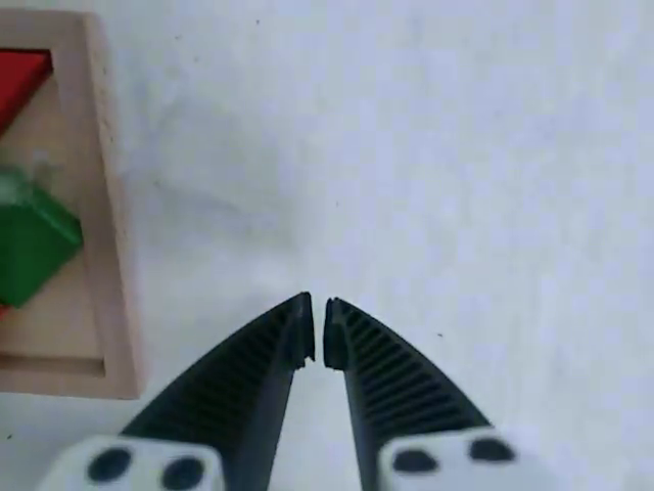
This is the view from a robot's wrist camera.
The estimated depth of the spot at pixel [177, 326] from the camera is 15 centimeters.
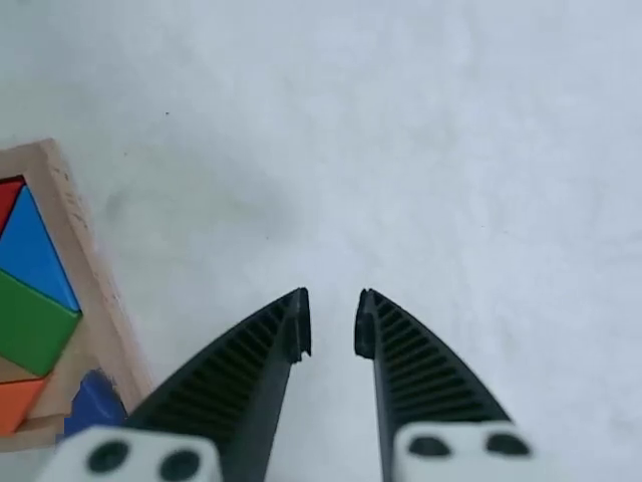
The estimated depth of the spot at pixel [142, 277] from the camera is 17 centimeters.
